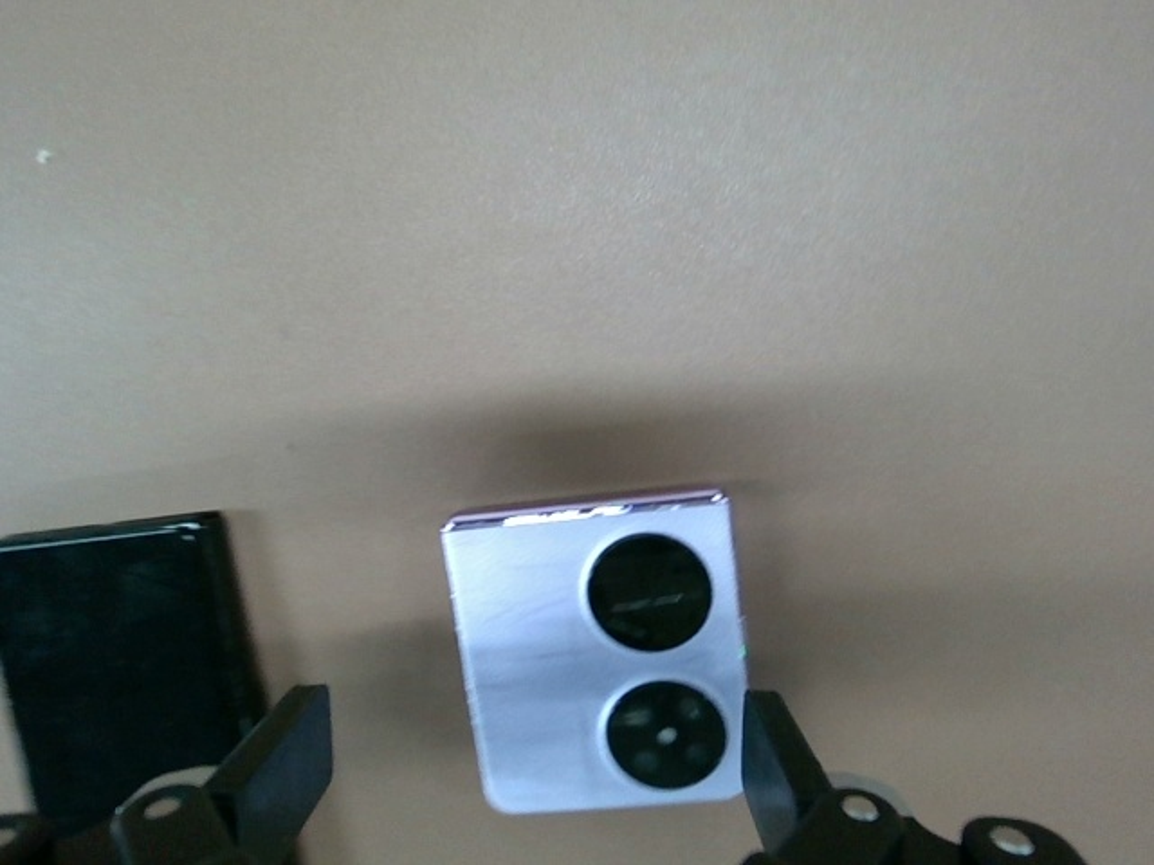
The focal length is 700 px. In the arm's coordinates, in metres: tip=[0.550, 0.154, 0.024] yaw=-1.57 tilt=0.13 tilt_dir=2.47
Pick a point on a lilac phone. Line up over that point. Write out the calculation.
Lilac phone: at (599, 651)
Going straight down, the gripper lands at: (549, 662)
Gap right in the picture ≈ 0.013 m
Gap up in the picture ≈ 0.003 m
Picture right, in the arm's axes = (cos(yaw), sin(yaw)) = (cos(-1.57), sin(-1.57)) = (0.001, -1.000)
Picture up, in the arm's axes = (-sin(yaw), cos(yaw)) = (1.000, 0.001)
Move = gap right · picture right + gap up · picture up = 0.013 · (0.001, -1.000) + 0.003 · (1.000, 0.001) = (0.003, -0.013) m
Goal = tip + move = (0.550, 0.154) + (0.003, -0.013) = (0.553, 0.141) m
Length of the move = √(0.003² + (-0.013)²) = 0.013 m
Lined up before moving (within 0.02 m)? 0.013 < 0.02, so yes
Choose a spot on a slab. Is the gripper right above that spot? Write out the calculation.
Slab: at (118, 658)
Going straight down, the gripper lands at: (549, 662)
Gap right in the picture ≈ -0.124 m
Gap up in the picture ≈ -0.005 m
Picture right, in the arm's axes = (cos(yaw), sin(yaw)) = (cos(-1.57), sin(-1.57)) = (0.001, -1.000)
Picture up, in the arm's axes = (-sin(yaw), cos(yaw)) = (1.000, 0.001)
Move = gap right · picture right + gap up · picture up = -0.124 · (0.001, -1.000) + (-0.005) · (1.000, 0.001) = (-0.005, 0.124) m
Goal = tip + move = (0.550, 0.154) + (-0.005, 0.124) = (0.545, 0.278) m
Length of the move = √((-0.005)² + 0.124²) = 0.124 m
Lined up (within 0.02 m)? 0.124 ≥ 0.02, so no
